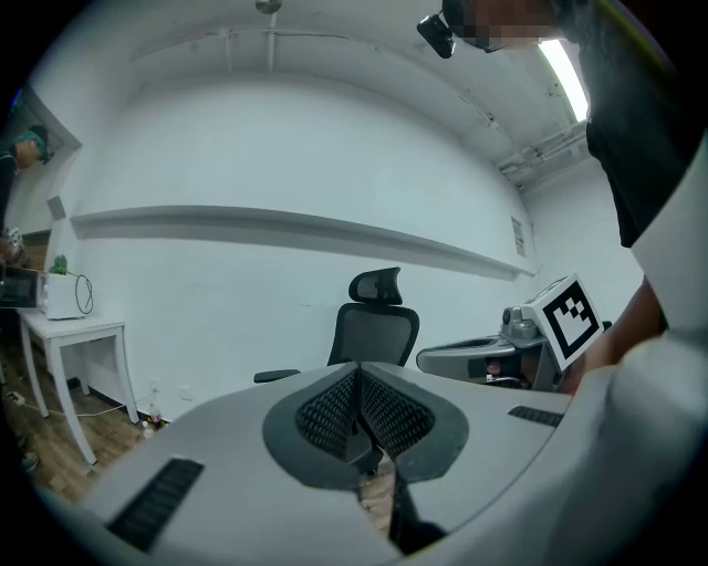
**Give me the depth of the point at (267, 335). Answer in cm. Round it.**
85 cm.

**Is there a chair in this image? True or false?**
True.

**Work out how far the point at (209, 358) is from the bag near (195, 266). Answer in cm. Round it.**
I don't see any bag in this image.

